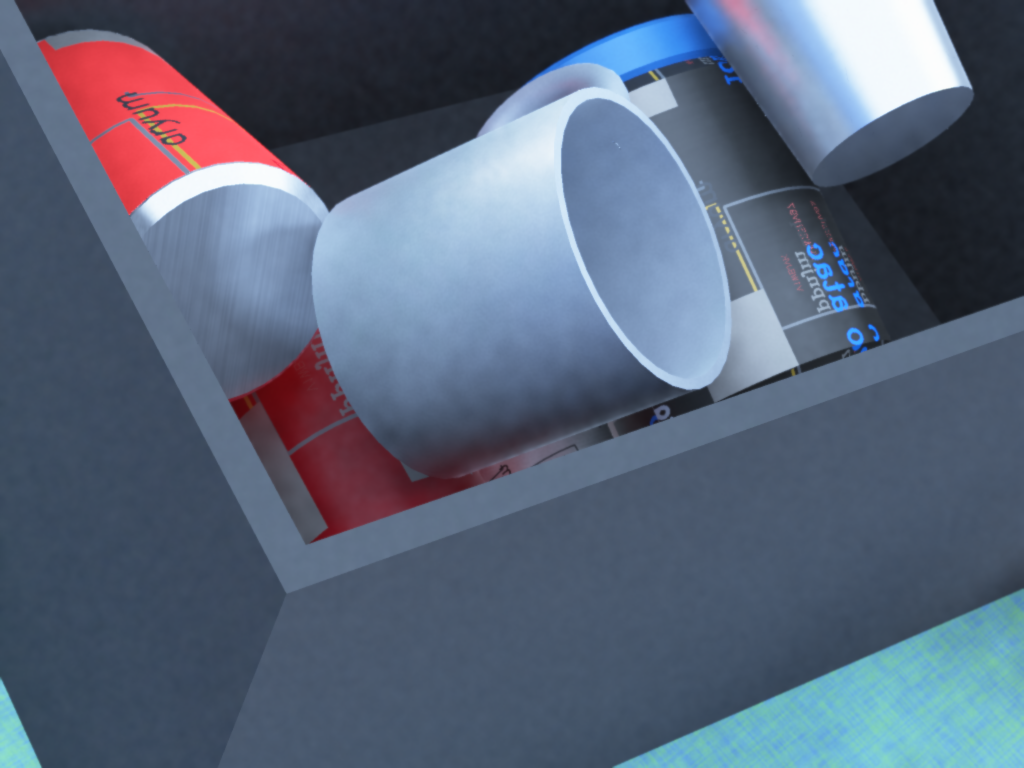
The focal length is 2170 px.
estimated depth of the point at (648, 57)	637 millimeters
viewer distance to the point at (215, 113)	610 millimeters
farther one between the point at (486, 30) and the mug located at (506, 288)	the point at (486, 30)
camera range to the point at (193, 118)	597 millimeters
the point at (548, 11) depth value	782 millimeters
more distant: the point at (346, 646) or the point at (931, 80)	the point at (931, 80)
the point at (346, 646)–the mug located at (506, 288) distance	121 millimeters
